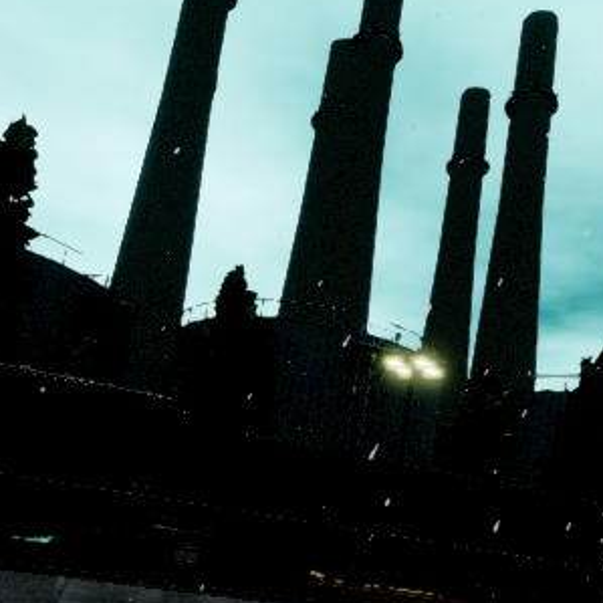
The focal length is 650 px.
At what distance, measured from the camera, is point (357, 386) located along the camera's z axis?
36312 millimetres

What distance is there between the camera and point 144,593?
1323 cm

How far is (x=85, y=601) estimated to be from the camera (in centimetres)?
1105

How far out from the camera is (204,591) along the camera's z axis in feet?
52.3

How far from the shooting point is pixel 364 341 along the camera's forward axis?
3502cm

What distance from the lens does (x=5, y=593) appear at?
10.6 meters

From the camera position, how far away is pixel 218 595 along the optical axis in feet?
51.8

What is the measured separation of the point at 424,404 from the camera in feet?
129

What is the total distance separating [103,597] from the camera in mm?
11835
